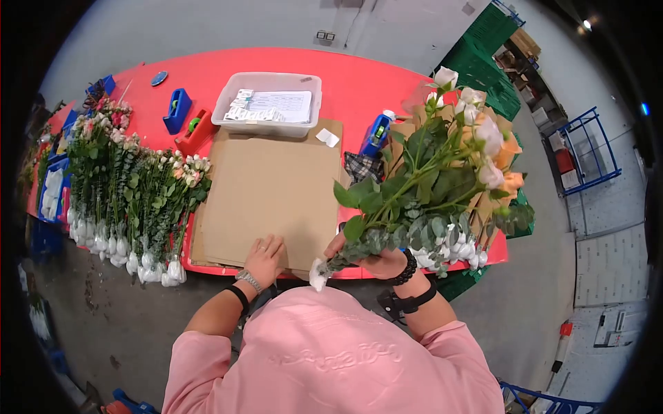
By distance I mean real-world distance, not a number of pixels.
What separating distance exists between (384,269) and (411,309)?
12.4 centimetres

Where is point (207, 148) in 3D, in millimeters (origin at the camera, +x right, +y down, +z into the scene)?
(-551, -286, 740)

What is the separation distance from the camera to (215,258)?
63.6cm

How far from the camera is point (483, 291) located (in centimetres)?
175.2

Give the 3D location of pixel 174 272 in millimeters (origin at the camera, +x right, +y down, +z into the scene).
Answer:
(-559, 192, 549)

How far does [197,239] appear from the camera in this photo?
2.107 ft

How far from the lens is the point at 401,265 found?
35.4 cm

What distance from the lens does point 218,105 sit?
64.5 centimetres

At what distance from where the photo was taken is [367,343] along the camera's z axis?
0.855 ft

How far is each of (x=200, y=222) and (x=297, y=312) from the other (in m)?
0.537

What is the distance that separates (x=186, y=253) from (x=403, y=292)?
0.738 metres

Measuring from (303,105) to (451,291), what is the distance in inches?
66.96

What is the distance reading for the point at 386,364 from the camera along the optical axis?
220 mm

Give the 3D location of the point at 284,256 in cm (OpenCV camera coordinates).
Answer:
(-15.7, 11.6, 60.7)

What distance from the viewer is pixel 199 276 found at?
48.98 inches

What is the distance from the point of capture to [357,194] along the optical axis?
277 millimetres

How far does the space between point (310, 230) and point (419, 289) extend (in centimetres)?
39.2

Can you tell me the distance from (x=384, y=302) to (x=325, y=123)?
73.4 cm
